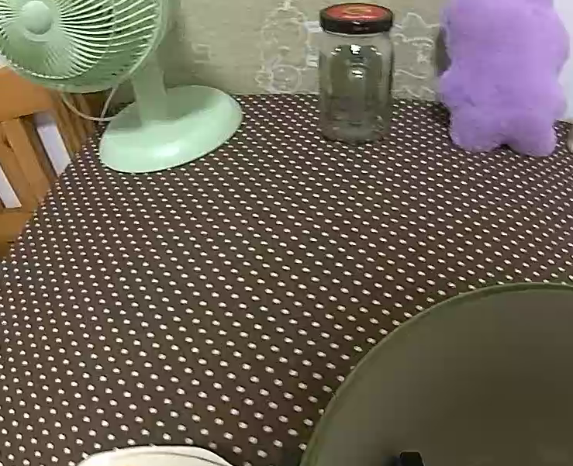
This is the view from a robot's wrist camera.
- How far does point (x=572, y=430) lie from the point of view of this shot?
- 0.108m, roughly.
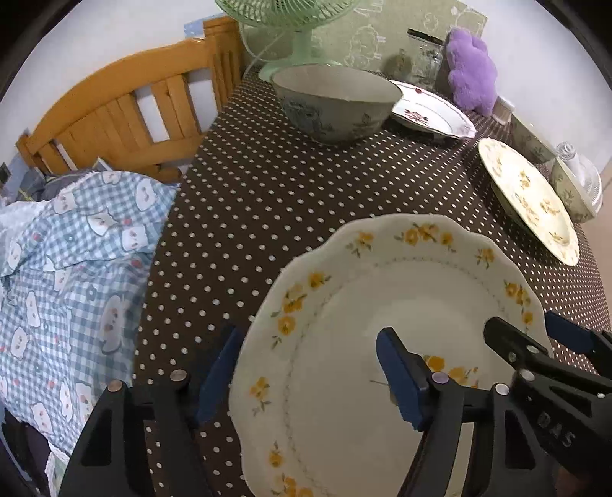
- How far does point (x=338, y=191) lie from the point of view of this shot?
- 0.187m, roughly.
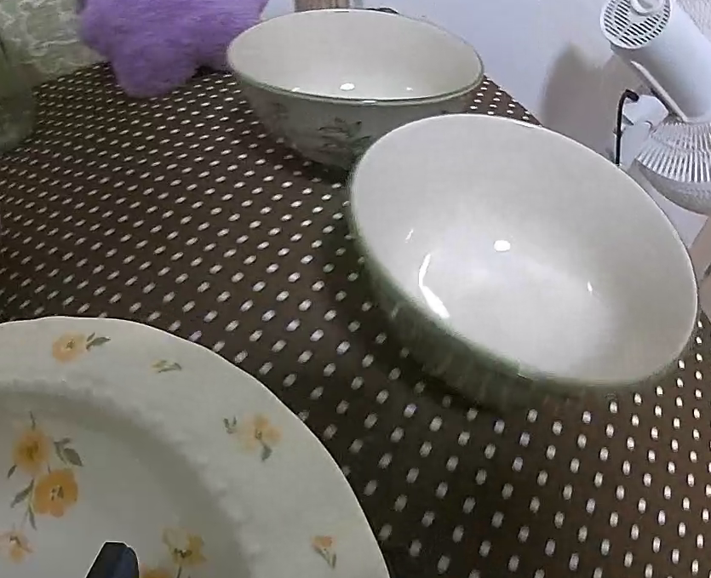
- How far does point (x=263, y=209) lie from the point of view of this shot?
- 0.269m, roughly.
